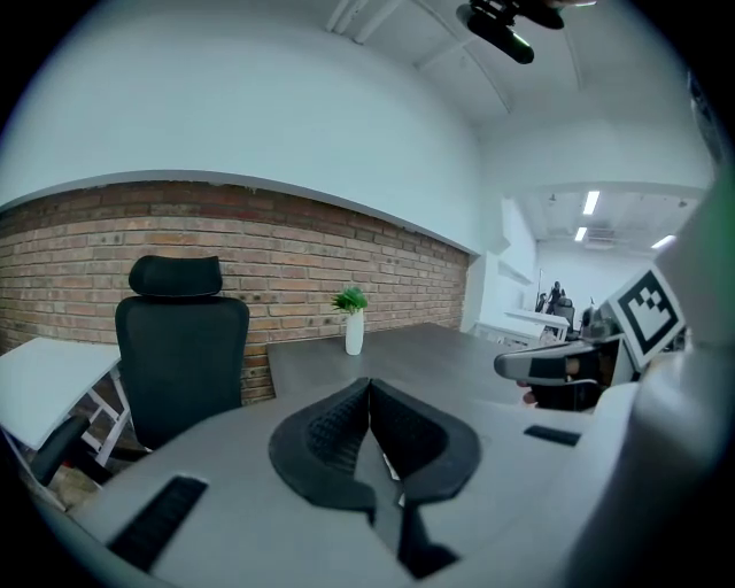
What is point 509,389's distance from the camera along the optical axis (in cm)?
47.0

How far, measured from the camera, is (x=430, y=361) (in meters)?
0.708

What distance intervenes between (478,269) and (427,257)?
790 millimetres

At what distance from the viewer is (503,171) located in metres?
1.428

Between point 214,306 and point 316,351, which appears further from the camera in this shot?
point 316,351

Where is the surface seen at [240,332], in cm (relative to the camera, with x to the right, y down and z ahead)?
(-44.8, 13.6, 52.7)

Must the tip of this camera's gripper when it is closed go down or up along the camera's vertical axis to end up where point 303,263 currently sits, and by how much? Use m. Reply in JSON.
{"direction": "up", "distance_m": 0.198}

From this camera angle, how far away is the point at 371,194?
2.593 feet

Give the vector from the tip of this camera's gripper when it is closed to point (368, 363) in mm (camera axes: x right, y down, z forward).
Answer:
(-5, 222, 548)

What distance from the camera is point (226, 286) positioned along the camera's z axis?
606mm

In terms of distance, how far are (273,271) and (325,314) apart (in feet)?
1.078

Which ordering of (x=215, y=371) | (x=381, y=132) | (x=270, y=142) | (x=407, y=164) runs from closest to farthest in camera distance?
(x=215, y=371)
(x=270, y=142)
(x=381, y=132)
(x=407, y=164)

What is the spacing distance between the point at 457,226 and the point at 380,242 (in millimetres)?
736

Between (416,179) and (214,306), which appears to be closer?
(214,306)

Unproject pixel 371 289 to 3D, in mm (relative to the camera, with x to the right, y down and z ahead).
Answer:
(24, -24, 1025)

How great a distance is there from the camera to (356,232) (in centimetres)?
92.3

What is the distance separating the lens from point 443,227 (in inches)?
45.48

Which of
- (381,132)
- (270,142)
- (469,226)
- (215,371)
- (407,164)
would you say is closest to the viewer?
(215,371)

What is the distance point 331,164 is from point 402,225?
0.553 meters

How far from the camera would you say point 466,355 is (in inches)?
30.25

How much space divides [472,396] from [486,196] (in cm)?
202.6

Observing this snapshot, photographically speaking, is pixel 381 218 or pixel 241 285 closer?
pixel 241 285

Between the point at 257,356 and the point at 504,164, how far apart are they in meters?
2.842

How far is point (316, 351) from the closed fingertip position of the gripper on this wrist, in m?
0.677

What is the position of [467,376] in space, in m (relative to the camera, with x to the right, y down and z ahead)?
(0.390, 0.319, 0.582)

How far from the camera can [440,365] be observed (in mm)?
665

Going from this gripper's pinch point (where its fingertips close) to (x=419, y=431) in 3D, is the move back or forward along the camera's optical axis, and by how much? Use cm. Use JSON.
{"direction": "back", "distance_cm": 4.3}
